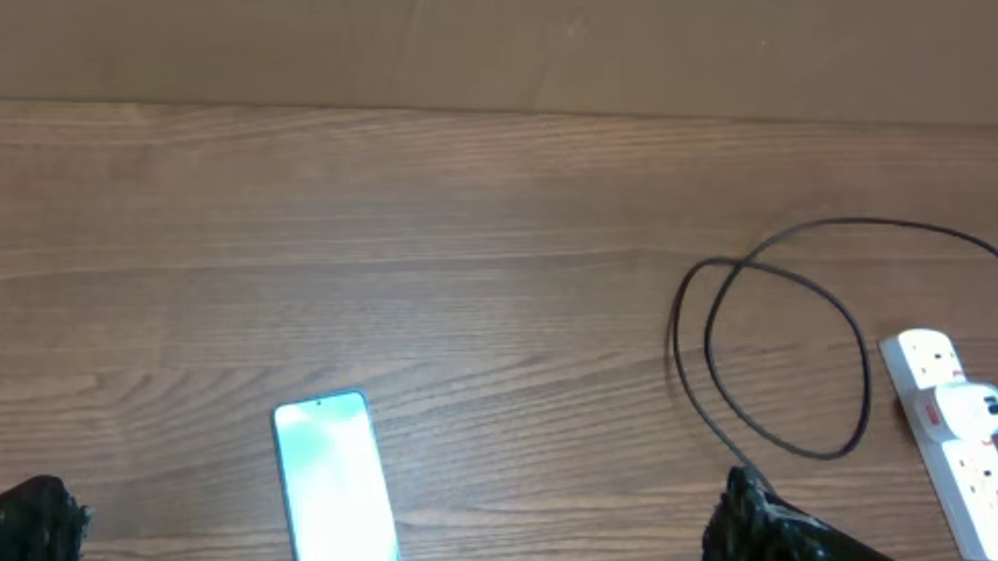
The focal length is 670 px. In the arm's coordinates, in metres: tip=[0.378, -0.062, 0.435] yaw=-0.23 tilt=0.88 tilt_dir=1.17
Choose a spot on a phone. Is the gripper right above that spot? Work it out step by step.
Phone: pixel (335, 520)
Spot straight below the gripper: (277, 553)
Error right in the image ≈ 0.041 m
Error up in the image ≈ 0.024 m
Image right, in the arm's axes = (cos(yaw), sin(yaw)) = (cos(-0.23), sin(-0.23)) = (0.974, -0.228)
Image up, in the arm's axes = (-sin(yaw), cos(yaw)) = (0.228, 0.974)
Move = error right × image right + error up × image up = 0.041 × (0.974, -0.228) + 0.024 × (0.228, 0.974) = (0.045, 0.014) m
Target = tip + move = (0.378, -0.062) + (0.045, 0.014) = (0.423, -0.048) m
Distance to move = √(0.045² + 0.014²) = 0.047 m
Lined up (within 0.02 m)? 0.047 ≥ 0.02, so no
